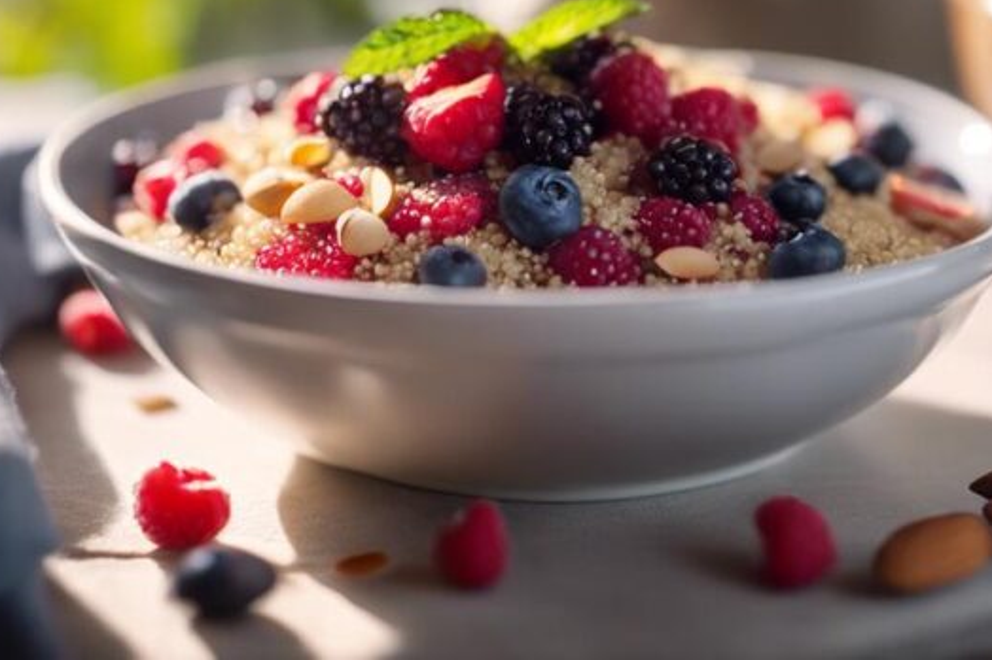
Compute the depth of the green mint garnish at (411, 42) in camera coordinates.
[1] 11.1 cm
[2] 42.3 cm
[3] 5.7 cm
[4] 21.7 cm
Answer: [2]
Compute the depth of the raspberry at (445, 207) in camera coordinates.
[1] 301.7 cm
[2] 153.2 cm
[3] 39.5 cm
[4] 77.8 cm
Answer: [3]
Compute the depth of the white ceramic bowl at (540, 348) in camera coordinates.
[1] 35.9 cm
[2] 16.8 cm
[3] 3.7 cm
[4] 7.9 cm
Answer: [1]
